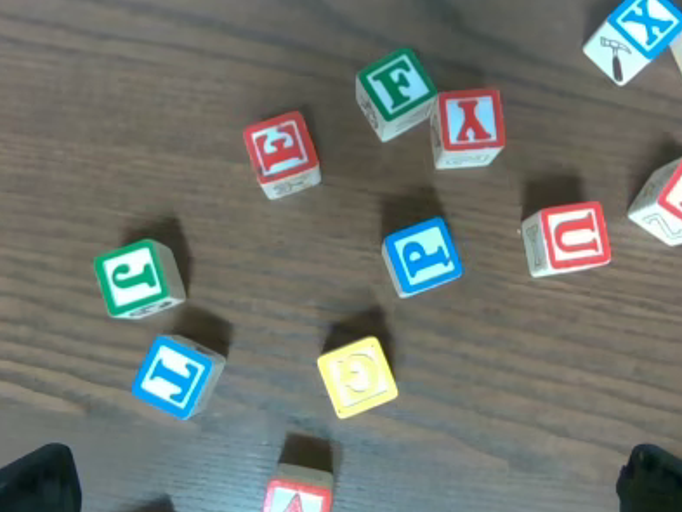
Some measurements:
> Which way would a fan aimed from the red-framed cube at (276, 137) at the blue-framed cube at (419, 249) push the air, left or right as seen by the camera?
Right.
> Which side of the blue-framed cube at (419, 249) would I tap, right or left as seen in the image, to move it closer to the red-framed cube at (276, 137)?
Right.
